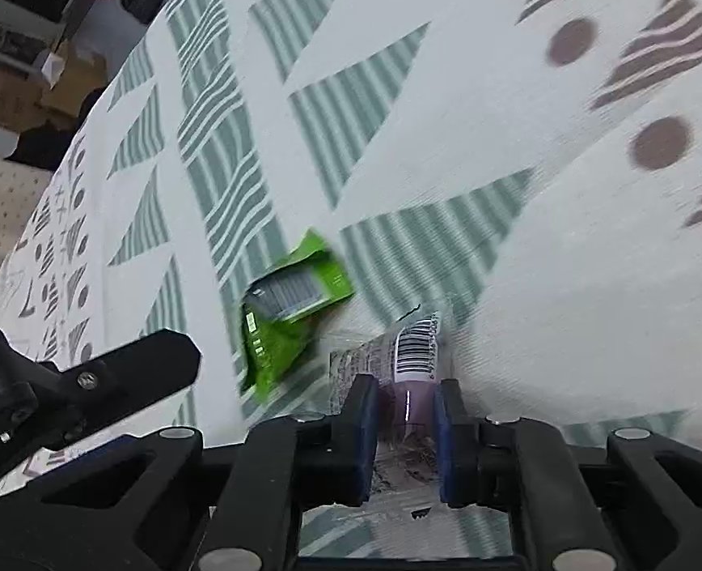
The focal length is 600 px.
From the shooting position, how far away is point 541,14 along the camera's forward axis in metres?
0.18

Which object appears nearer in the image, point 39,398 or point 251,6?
point 39,398

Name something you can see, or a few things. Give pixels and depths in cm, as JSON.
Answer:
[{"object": "purple snack packet", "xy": [412, 384], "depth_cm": 13.5}]

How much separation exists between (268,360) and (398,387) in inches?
3.41

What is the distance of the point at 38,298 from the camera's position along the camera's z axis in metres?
0.52

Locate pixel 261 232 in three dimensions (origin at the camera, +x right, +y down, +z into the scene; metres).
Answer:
(-0.039, -0.023, 0.260)

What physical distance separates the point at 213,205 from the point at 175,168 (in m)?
0.06

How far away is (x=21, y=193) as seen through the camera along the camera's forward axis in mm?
845

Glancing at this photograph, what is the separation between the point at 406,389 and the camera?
13.5 cm

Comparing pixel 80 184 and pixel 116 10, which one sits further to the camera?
pixel 116 10

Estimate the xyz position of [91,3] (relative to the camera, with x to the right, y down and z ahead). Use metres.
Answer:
(-1.220, -1.256, 2.376)

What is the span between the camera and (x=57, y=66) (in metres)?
1.81

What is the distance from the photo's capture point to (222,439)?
0.811 feet

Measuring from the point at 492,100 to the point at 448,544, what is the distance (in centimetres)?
13.6

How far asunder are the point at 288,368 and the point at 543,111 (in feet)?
0.41

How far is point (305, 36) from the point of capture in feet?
0.89

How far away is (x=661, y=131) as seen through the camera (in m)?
0.14

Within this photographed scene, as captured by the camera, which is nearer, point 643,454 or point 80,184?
point 643,454
